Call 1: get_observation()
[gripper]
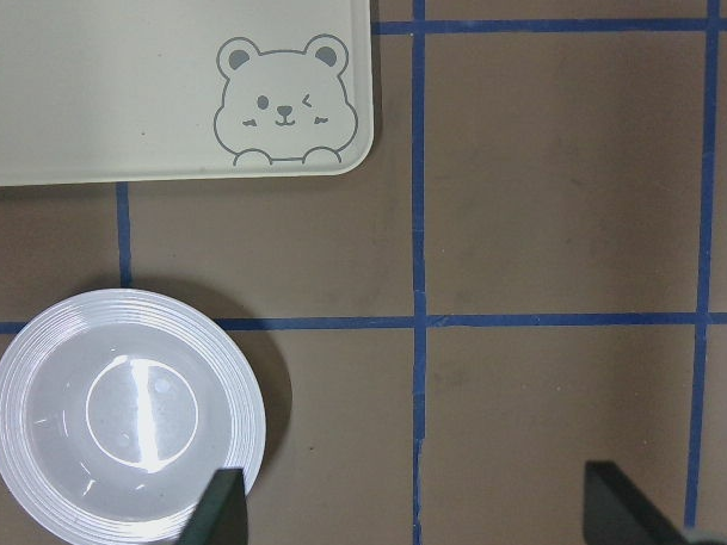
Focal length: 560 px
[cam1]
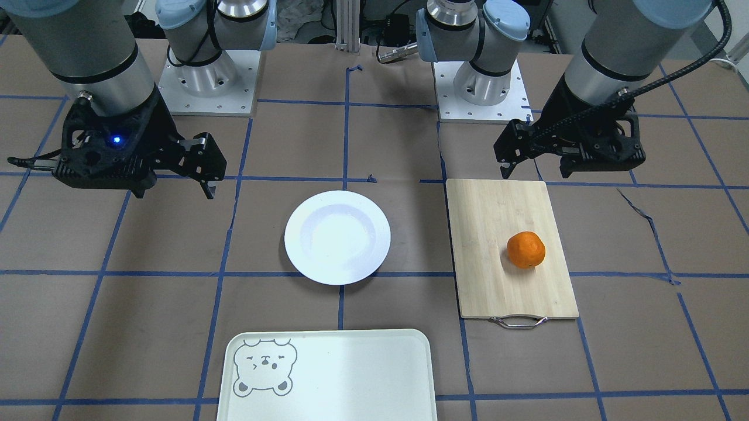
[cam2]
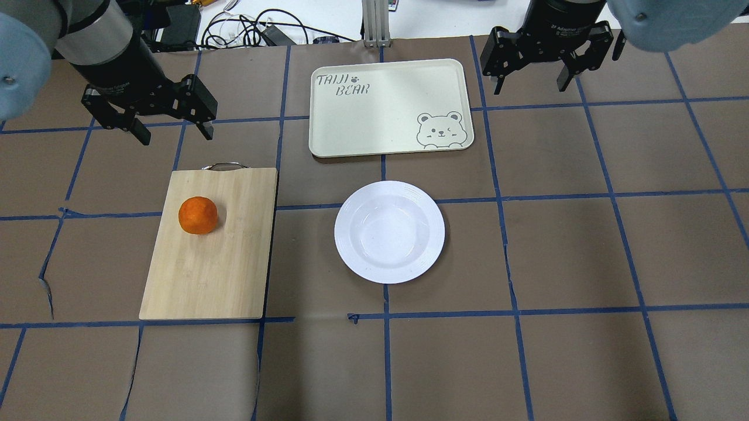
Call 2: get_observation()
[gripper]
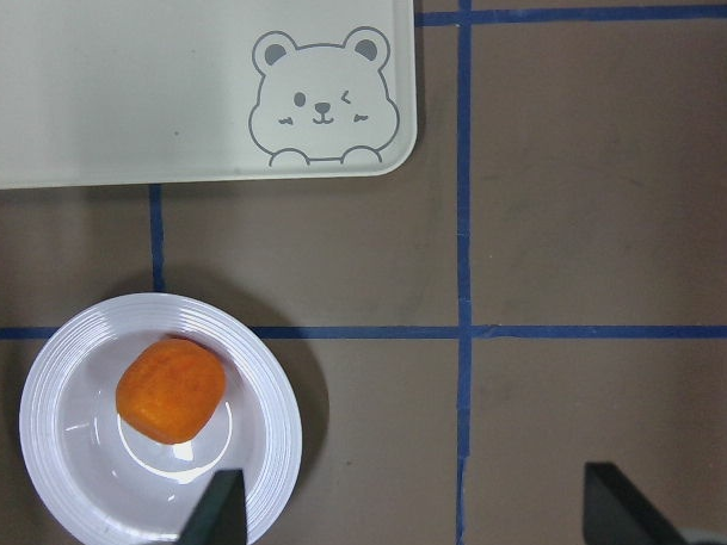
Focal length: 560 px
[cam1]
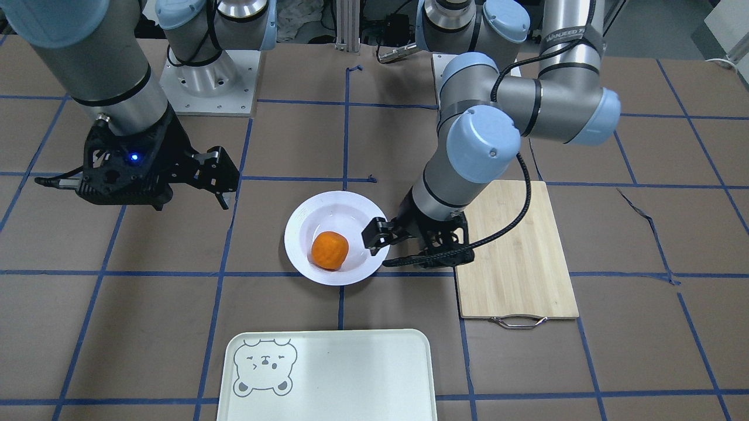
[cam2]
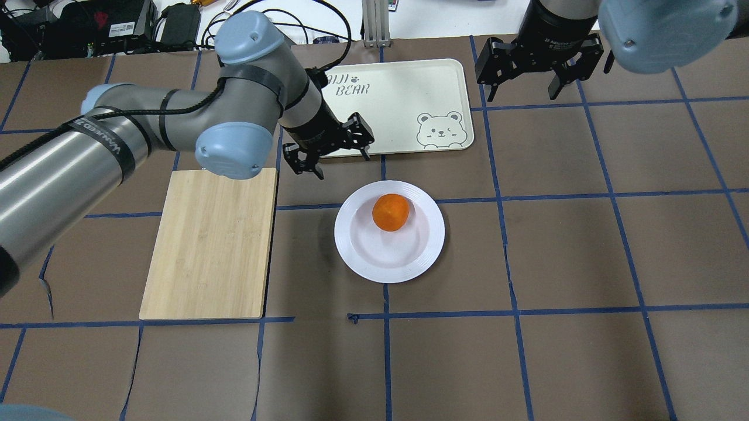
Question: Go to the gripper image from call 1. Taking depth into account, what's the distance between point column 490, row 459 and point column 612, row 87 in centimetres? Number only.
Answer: 32.4

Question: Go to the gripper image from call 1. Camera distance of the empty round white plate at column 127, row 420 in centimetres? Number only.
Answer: 47.2

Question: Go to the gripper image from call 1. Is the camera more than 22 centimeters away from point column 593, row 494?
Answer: No

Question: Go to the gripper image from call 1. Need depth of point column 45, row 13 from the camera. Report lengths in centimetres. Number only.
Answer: 44.3

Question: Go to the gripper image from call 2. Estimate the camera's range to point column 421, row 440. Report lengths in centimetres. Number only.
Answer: 44.6

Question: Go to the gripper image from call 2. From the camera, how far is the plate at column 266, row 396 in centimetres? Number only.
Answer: 42.3

